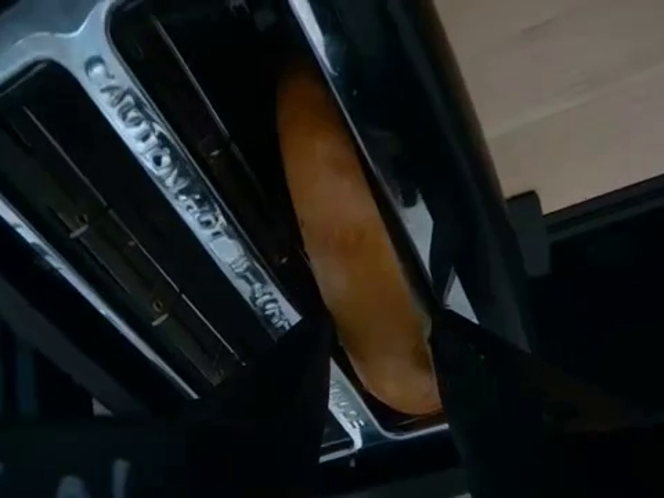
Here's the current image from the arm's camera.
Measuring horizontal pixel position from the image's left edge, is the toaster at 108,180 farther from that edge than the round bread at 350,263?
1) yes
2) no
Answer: 2
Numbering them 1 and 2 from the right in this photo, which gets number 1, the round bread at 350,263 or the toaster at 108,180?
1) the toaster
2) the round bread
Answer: 2
